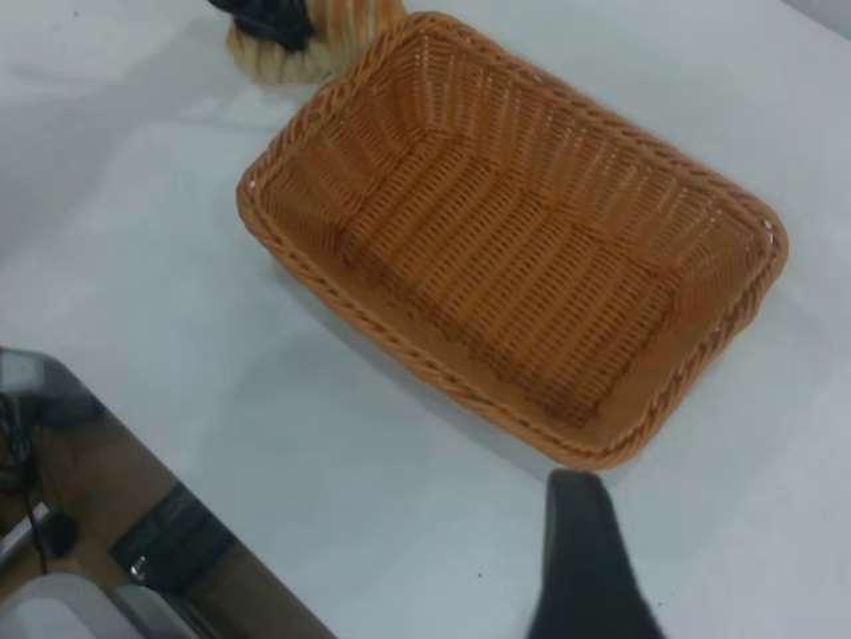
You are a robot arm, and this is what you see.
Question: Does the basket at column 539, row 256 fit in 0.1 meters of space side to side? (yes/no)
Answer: No

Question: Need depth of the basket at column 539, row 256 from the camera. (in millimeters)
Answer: ~560 millimeters

